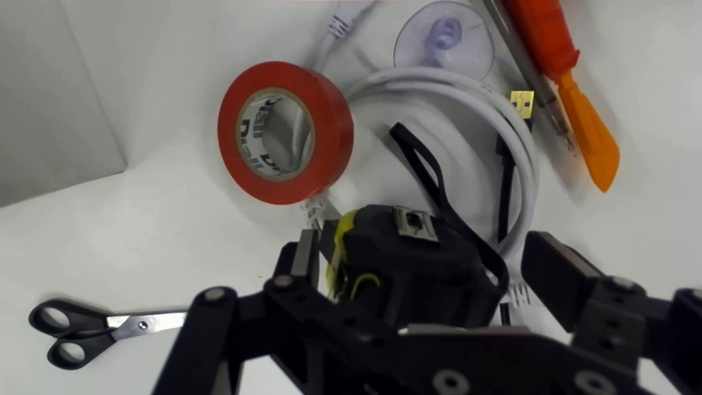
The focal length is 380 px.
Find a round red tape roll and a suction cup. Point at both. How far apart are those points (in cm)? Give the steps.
Round red tape roll: at (274, 81), depth ≈ 16.9 cm
Suction cup: at (445, 40), depth ≈ 17.9 cm
Gap across the image ≈ 8.3 cm
Depth gap = 17.9 − 16.9 = 1.0 cm
Total distance = √(gap across the image² + depth gap²) = √(8.3² + 1.0²) = 8.4 cm
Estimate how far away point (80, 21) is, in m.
0.20
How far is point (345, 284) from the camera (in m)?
0.14
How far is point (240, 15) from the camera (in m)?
0.19
